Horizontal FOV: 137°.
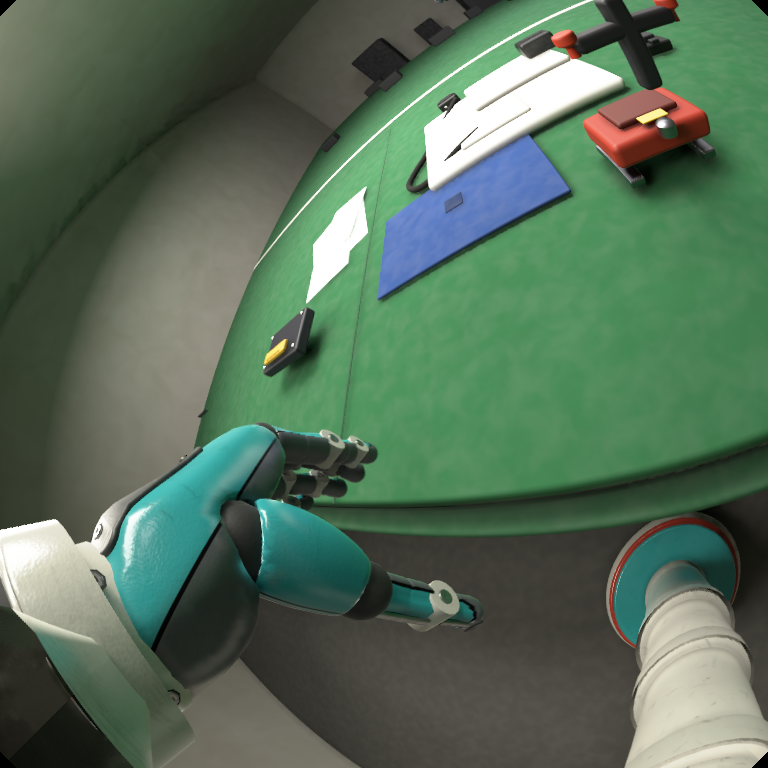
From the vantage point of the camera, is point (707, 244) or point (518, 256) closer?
point (707, 244)

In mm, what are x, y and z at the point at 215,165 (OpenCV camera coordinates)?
(-2492, -3231, 3505)

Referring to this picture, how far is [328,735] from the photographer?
101.1 centimetres

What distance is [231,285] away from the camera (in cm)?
337.2

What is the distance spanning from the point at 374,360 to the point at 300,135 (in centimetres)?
693.8

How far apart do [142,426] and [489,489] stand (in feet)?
10.03

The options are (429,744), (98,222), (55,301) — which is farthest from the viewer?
(98,222)

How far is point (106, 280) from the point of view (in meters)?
2.27

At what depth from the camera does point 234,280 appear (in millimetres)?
3415

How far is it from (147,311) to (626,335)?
359.0 cm

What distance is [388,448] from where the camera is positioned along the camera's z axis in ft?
1.76

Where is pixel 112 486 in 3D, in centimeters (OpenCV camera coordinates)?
(-235.1, 88.8, 197.1)

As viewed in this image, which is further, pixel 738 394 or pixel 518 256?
pixel 518 256

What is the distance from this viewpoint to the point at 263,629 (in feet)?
5.97

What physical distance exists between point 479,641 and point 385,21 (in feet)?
28.29

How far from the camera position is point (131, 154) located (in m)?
2.42

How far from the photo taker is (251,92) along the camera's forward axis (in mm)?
4379

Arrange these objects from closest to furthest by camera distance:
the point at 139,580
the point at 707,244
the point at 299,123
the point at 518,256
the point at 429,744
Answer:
1. the point at 139,580
2. the point at 707,244
3. the point at 518,256
4. the point at 429,744
5. the point at 299,123

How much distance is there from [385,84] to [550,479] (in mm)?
3876

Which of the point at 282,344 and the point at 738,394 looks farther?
the point at 282,344

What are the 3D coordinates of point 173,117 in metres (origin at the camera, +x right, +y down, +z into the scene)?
(-3.060, -3.874, 2.768)

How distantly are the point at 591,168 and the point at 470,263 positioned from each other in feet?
1.00

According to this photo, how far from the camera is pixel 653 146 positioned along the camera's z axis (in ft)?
0.79
